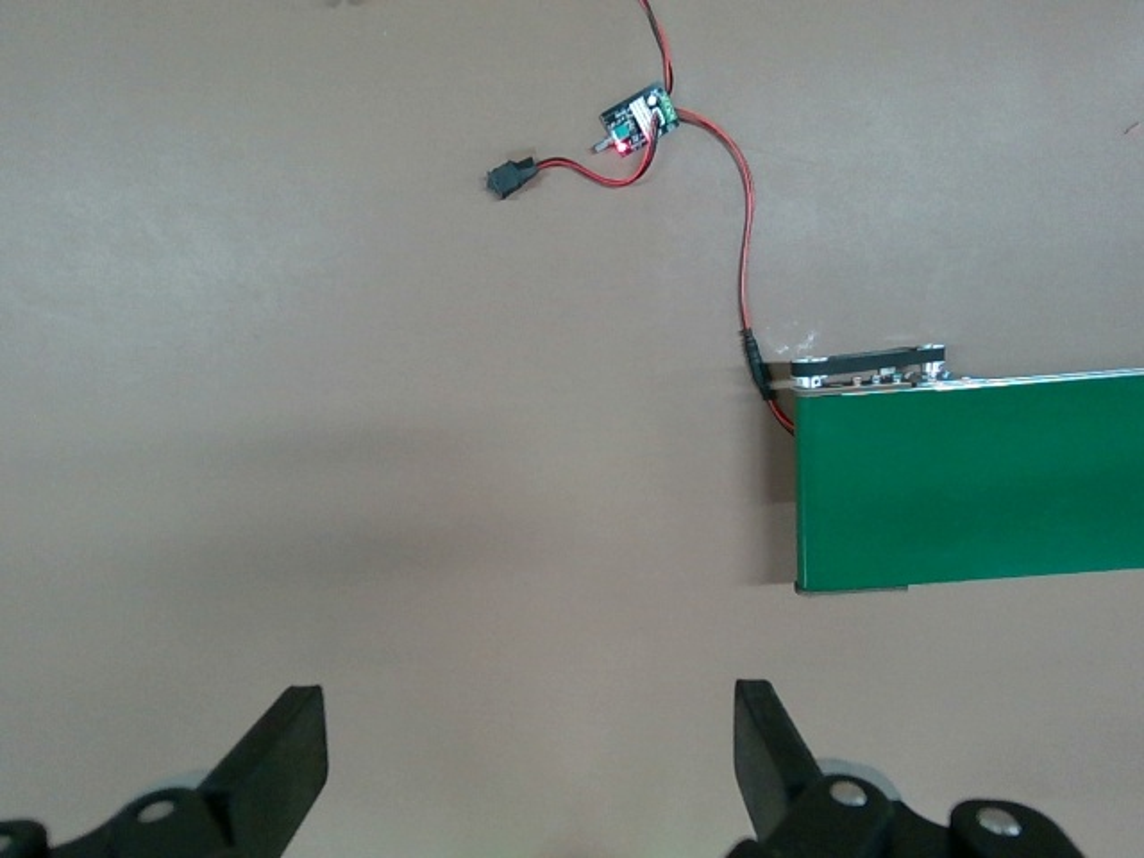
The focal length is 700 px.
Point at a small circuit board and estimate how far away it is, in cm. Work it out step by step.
Position in the image: (630, 120)
Opposite edges: (595, 145), (671, 102)
Size in the image = sqrt((671 - 595)^2 + (145 - 102)^2) = 87 px
Real size ≈ 6.3 cm
Depth = focal length * real size / size in the image = 700 * 6.3 / 87 = 50.7 cm
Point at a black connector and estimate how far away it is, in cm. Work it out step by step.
Position in the image: (510, 177)
Opposite edges: (491, 189), (531, 160)
Size in the image = sqrt((531 - 491)^2 + (189 - 160)^2) = 49 px
Real size ≈ 3.8 cm
Depth = focal length * real size / size in the image = 700 * 3.8 / 49 = 54.3 cm
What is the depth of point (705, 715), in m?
0.618
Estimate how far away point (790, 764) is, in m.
0.115
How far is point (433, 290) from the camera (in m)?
0.548
